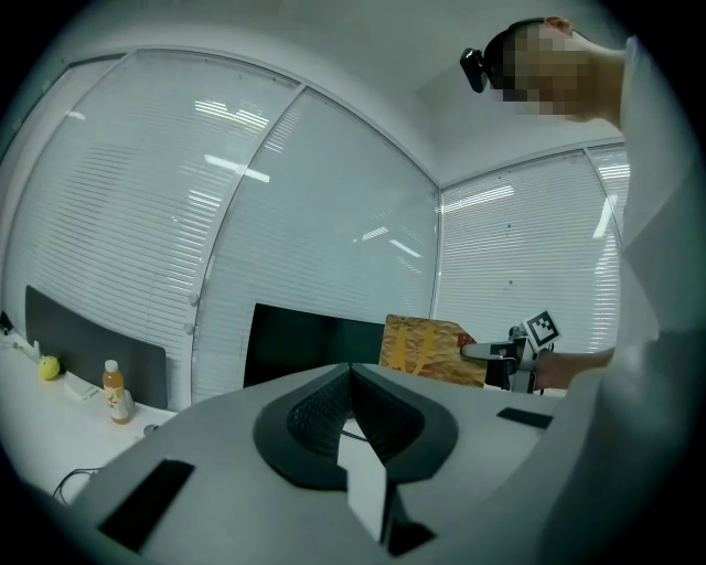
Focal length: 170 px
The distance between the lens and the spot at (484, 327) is 78 cm.
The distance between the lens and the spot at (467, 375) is 27 cm.
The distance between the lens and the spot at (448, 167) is 114 cm.
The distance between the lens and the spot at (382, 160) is 87 cm.
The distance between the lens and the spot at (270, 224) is 54 cm.
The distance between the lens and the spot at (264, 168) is 52 cm.
